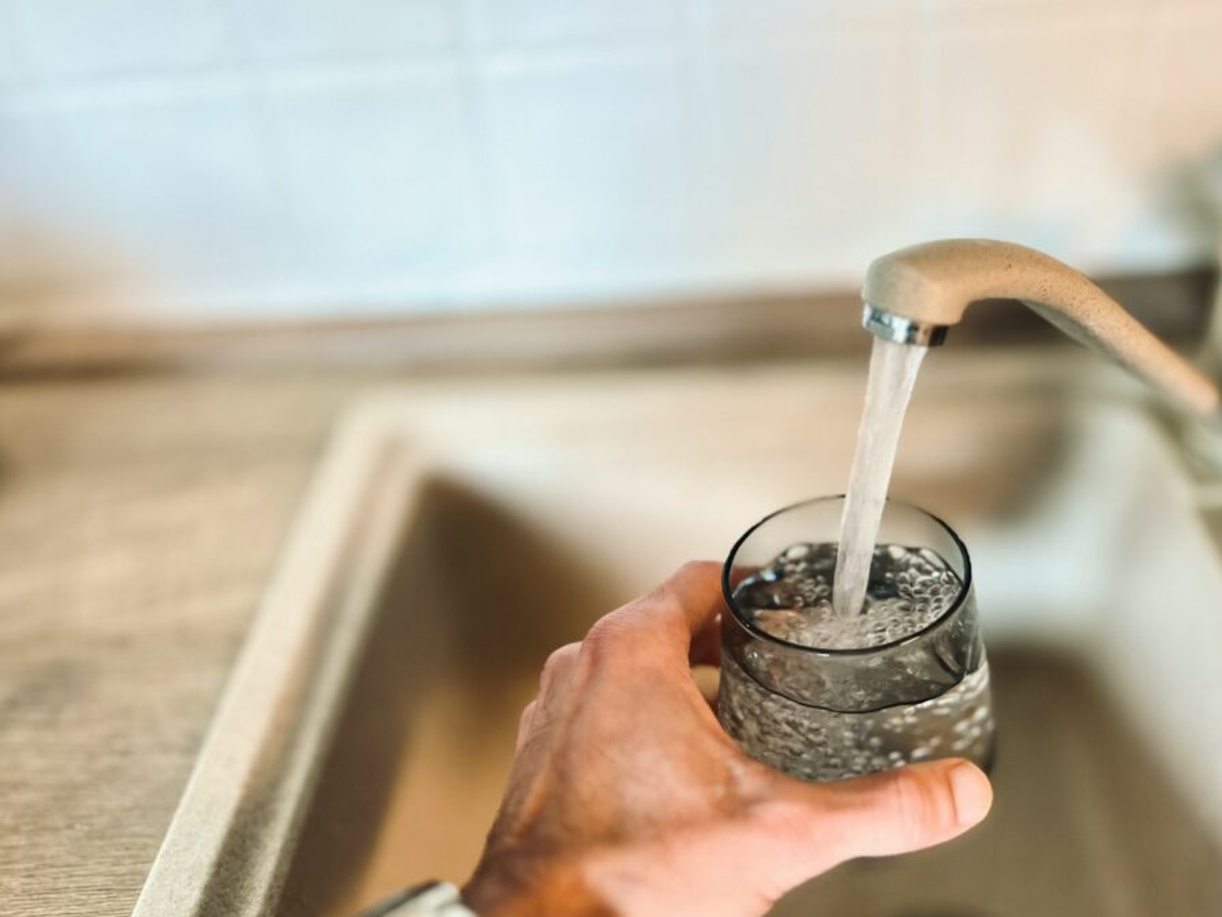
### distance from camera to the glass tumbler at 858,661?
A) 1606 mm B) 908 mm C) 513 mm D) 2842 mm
C

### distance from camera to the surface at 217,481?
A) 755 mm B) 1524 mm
A

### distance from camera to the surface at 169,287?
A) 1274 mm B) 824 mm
B

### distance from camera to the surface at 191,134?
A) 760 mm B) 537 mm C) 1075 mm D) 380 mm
A

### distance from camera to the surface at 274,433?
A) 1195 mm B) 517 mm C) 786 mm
C

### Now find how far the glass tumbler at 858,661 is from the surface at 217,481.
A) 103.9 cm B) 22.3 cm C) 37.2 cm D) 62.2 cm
C

